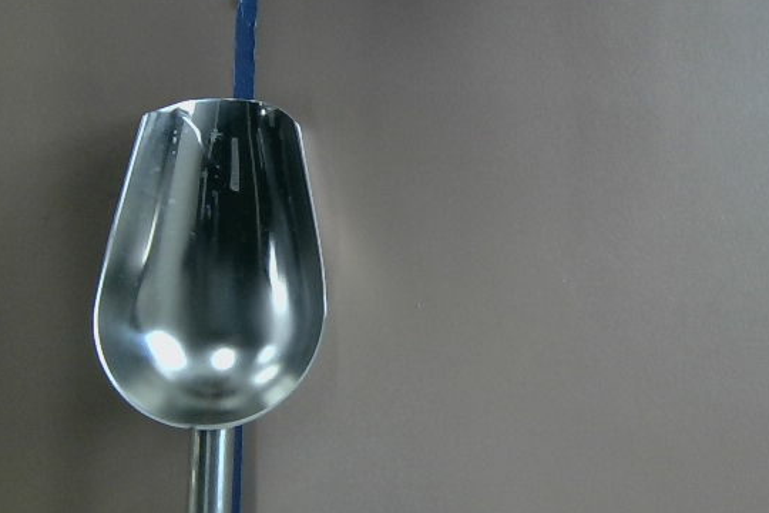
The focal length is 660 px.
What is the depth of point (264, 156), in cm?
30.8
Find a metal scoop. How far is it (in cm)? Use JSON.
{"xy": [214, 289], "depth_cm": 29.6}
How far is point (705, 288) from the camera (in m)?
0.335
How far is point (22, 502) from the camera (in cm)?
33.0
